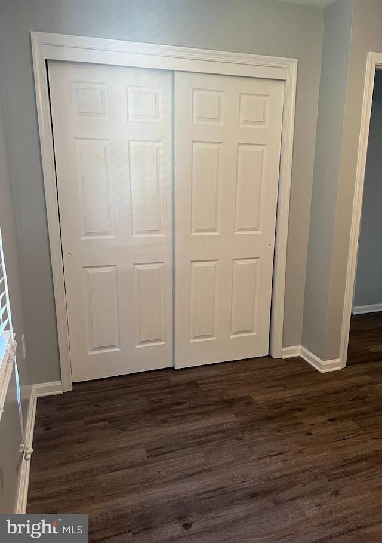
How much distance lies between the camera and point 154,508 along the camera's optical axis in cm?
155

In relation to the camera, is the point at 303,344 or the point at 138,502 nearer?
the point at 138,502

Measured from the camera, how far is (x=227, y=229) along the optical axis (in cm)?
259

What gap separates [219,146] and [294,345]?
5.30 ft

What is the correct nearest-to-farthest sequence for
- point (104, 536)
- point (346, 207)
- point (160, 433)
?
1. point (104, 536)
2. point (160, 433)
3. point (346, 207)

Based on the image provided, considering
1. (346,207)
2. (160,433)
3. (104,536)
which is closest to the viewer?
(104,536)

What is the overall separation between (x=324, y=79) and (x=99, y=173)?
162cm

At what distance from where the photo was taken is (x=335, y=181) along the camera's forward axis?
243 cm

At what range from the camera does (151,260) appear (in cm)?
251

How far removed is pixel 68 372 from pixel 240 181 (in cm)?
173

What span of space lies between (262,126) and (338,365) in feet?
5.88

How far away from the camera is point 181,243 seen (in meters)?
2.51

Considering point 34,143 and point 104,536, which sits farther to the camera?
point 34,143

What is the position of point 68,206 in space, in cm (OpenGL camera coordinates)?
(-75, 40, -226)

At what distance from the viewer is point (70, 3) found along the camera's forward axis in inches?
78.7

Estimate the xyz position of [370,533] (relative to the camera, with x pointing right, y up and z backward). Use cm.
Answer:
(70, -103, -144)

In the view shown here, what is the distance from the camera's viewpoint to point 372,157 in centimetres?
361

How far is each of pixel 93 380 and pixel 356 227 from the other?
209 centimetres

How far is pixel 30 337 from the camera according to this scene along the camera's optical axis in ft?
7.49

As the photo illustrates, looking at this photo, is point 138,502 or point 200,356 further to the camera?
point 200,356

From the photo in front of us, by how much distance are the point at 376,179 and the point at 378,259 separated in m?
0.83

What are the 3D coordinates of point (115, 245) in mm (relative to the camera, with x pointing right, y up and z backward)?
(-494, 172, -2406)

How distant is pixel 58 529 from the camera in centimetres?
132
